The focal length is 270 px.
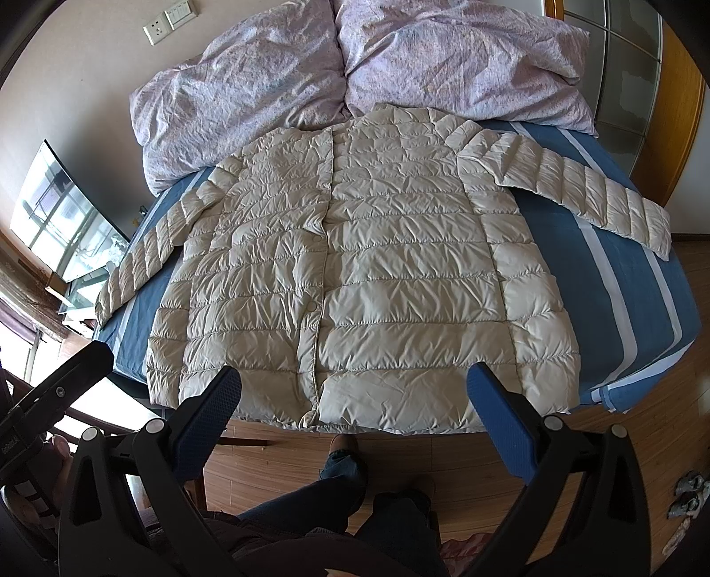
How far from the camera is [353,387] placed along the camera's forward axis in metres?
0.229

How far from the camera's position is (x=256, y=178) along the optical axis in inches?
17.69

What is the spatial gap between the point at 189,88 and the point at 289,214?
1.665ft

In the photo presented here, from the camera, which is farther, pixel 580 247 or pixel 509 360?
pixel 580 247

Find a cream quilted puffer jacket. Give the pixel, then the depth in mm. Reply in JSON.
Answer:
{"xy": [355, 275], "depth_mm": 293}

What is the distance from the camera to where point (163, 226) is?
46.9 cm

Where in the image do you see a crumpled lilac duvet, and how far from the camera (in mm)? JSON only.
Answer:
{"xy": [355, 62], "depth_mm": 432}

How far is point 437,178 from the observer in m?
0.353

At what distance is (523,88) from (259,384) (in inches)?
26.25

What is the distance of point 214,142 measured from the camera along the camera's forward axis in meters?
0.553

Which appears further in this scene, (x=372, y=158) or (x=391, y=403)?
(x=372, y=158)

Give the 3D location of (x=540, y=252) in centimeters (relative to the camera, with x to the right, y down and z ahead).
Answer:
(23.1, -4.4, 28.2)

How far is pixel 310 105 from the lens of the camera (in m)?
0.496

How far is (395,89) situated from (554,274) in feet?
1.514

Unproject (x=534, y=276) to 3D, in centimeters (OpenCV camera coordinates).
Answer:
(18.7, -1.3, 24.2)

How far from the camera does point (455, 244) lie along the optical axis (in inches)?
11.24

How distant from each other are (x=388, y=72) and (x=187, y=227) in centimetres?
49.2

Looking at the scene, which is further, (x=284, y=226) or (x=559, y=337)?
(x=284, y=226)

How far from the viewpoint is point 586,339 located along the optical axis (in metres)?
0.217
